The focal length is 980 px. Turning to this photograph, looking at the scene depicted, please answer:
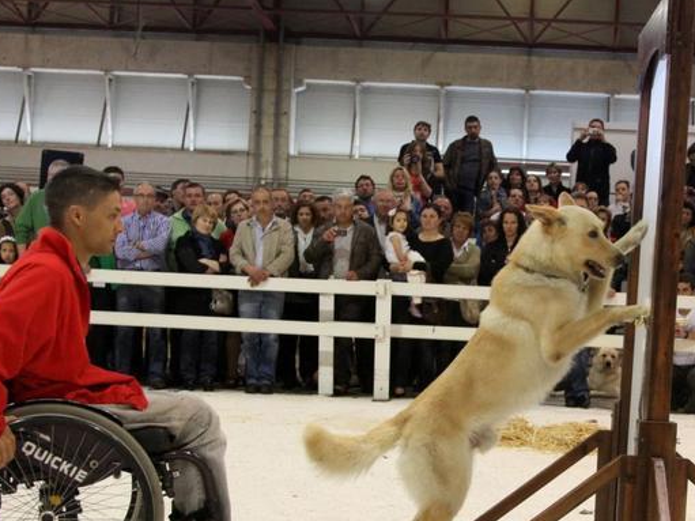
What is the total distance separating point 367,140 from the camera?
19088 mm

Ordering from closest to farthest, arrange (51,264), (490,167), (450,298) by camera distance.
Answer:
(51,264), (450,298), (490,167)

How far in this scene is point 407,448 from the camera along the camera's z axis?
364 centimetres

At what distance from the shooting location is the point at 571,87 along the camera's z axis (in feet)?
59.8

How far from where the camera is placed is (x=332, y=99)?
19127 millimetres

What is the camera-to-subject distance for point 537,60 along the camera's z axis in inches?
721

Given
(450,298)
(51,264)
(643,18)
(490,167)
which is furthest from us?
(643,18)

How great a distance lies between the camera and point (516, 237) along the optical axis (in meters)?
8.80

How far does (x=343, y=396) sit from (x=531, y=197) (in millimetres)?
3742

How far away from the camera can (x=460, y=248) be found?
29.6 ft

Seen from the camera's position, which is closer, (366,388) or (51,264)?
(51,264)

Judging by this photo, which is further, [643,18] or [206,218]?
[643,18]

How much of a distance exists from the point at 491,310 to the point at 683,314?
5.34m

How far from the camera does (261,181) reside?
18798mm

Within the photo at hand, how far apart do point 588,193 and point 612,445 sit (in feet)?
21.8

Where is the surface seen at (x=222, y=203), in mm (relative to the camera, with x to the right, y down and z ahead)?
(-1303, -599, 10379)

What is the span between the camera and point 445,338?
8.44m

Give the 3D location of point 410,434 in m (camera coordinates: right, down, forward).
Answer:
(0.24, 0.65, 3.67)

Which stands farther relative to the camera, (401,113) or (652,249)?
(401,113)

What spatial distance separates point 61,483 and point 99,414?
25 cm

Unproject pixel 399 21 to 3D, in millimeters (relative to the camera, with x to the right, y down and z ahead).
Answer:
(993, -4580, 18662)

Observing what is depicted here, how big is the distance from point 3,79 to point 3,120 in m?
0.81

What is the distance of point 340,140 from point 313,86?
1187mm
